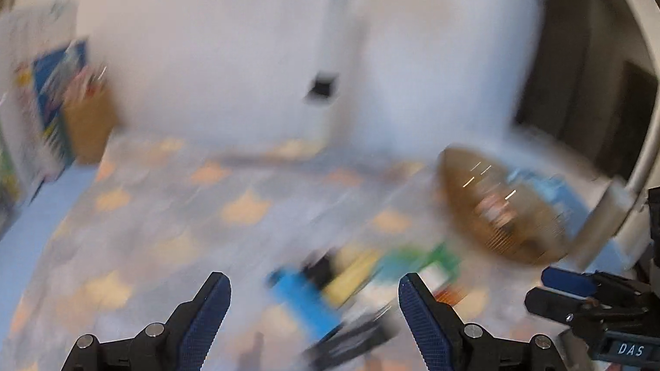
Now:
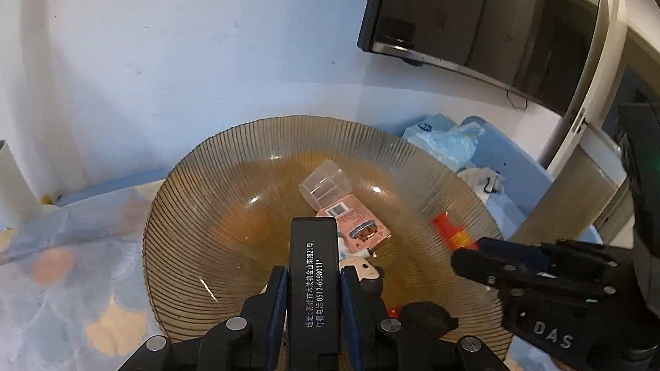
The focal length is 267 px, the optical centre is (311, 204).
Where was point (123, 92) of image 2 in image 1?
[392, 106]
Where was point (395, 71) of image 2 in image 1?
[518, 137]
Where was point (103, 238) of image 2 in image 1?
[377, 179]
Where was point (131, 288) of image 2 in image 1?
[398, 207]
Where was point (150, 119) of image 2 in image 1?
[399, 126]
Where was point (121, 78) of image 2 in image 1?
[394, 98]
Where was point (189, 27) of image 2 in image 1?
[435, 86]
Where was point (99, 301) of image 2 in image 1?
[378, 208]
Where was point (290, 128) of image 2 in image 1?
[474, 155]
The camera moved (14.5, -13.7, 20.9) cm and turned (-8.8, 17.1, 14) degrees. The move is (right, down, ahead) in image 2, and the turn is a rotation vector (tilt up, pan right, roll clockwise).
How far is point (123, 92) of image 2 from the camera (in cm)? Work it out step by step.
In image 1: (392, 106)
Lens distortion: too large to triangulate
Depth ≈ 19.5 cm
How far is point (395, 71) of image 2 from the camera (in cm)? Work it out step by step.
In image 1: (518, 137)
Lens distortion: too large to triangulate
Depth ≈ 33.2 cm
